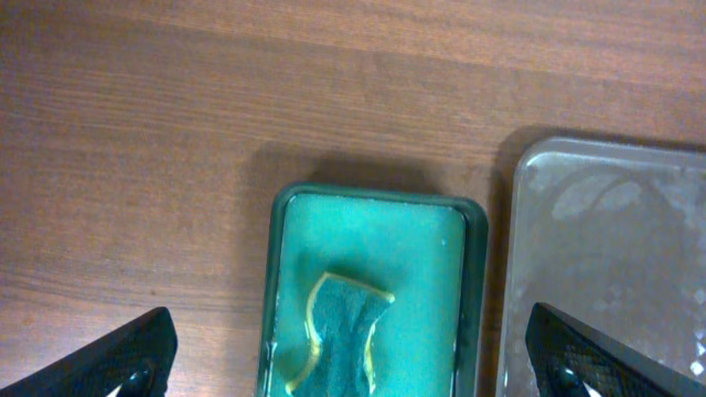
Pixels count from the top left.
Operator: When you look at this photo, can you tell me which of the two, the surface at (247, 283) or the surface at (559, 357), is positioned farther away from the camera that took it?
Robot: the surface at (247, 283)
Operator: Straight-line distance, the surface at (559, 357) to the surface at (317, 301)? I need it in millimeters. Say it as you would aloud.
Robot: two hundred fifty-four millimetres
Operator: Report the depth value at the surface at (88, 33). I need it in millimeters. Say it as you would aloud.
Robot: three hundred forty-one millimetres
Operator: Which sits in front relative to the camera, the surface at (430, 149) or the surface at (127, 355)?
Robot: the surface at (127, 355)
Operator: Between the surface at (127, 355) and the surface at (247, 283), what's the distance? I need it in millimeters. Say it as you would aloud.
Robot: two hundred seventy-one millimetres
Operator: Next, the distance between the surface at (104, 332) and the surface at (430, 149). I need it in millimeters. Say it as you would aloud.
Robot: three hundred fifty-three millimetres
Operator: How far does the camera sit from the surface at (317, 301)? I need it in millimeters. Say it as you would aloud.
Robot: three hundred sixteen millimetres
